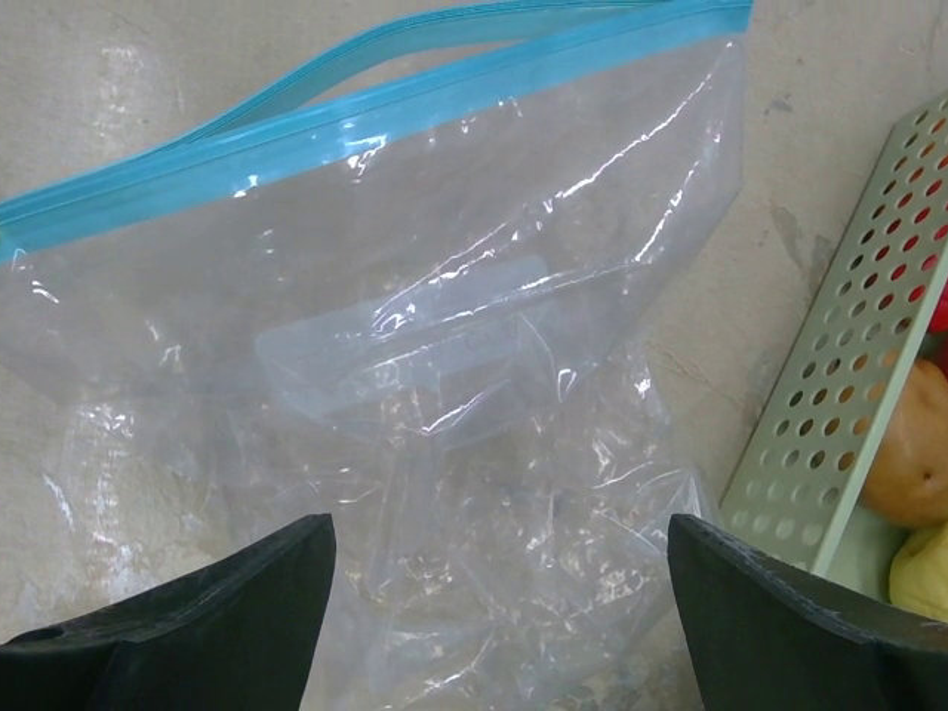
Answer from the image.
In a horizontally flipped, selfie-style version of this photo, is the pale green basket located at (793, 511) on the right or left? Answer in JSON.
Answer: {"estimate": "left"}
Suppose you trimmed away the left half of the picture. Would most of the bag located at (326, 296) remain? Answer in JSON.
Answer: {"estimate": "no"}
